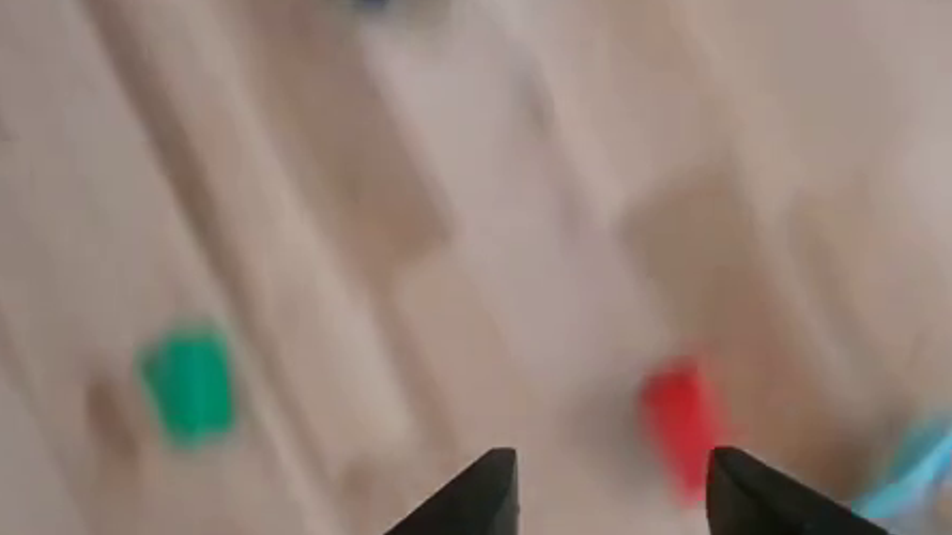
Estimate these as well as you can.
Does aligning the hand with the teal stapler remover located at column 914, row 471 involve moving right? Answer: yes
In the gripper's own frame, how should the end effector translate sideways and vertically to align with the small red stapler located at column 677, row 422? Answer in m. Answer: Aligning the claw with the small red stapler located at column 677, row 422 in the tool frame takes 0.023 m to the right and 0.030 m down.
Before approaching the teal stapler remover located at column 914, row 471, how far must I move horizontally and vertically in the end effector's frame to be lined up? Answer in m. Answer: Shift 0.087 m to the right and 0.040 m down.
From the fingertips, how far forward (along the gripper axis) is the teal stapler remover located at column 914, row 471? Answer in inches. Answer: 2.7 in in the pointing direction.
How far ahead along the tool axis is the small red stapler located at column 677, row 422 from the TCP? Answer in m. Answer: Looks like 0.079 m.
